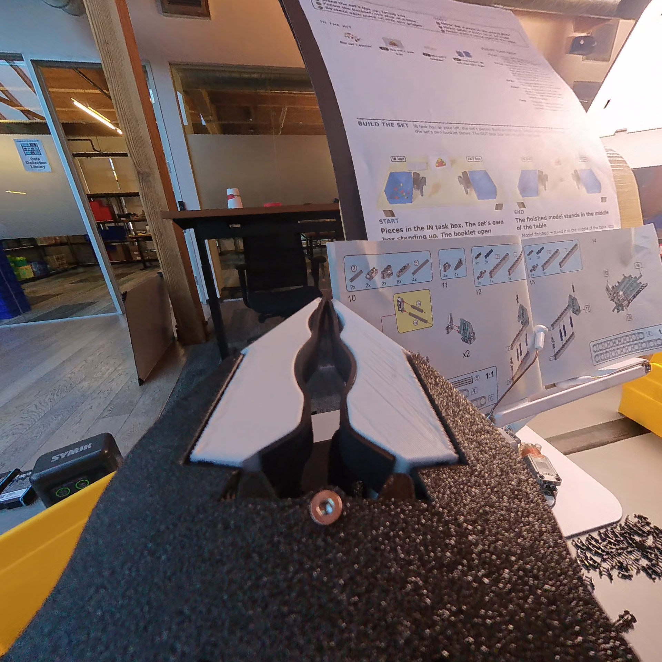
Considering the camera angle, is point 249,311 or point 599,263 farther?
point 249,311

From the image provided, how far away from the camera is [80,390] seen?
181.4cm

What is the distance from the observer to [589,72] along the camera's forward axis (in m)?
3.385

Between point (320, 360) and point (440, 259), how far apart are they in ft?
6.142

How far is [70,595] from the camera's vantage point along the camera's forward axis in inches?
1.75

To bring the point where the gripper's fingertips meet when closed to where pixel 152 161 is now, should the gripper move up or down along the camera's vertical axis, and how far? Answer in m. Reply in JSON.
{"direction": "up", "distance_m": 1.127}

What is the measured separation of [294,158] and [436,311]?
366.2 centimetres

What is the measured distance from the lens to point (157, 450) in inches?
2.58

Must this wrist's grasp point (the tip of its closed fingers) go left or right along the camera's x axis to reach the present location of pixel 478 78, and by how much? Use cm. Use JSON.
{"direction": "right", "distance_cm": 14.0}

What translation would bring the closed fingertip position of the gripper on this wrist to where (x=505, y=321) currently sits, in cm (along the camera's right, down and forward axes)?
(13.1, 0.7, 5.5)

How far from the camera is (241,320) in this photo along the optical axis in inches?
114.26

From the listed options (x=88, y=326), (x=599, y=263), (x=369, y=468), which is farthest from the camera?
(x=88, y=326)

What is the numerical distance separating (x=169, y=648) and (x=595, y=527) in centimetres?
41.3

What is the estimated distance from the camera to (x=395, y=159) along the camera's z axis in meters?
0.211

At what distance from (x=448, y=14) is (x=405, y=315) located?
355mm

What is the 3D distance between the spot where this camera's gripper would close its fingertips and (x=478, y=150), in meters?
0.207

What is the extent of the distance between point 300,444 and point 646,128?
73.9 cm

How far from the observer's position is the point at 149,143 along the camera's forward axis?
72.20 inches

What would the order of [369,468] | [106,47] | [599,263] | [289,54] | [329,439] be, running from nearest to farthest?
[369,468]
[599,263]
[329,439]
[106,47]
[289,54]

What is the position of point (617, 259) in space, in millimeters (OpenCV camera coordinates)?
(278, -69, 270)

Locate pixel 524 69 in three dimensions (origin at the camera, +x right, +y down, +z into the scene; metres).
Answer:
(0.203, -0.273, 0.291)

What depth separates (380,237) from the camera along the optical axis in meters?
0.200

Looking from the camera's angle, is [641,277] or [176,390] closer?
[641,277]

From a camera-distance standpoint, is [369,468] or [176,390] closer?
[369,468]

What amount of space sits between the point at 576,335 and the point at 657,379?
0.261 m

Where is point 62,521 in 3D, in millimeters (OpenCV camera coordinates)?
(-224, 159, 231)

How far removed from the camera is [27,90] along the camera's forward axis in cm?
265.4
